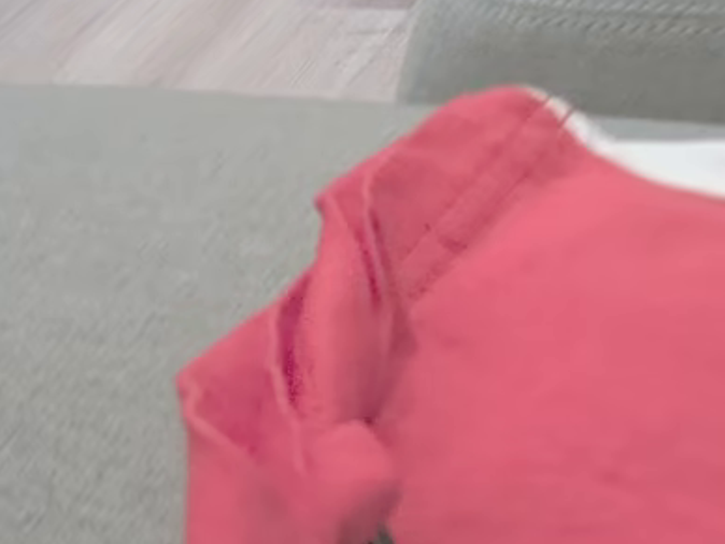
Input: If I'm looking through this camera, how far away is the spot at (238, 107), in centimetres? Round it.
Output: 34
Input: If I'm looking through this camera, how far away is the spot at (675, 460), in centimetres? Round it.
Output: 17
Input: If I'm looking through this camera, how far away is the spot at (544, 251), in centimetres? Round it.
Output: 22
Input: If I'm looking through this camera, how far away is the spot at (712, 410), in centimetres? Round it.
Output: 18
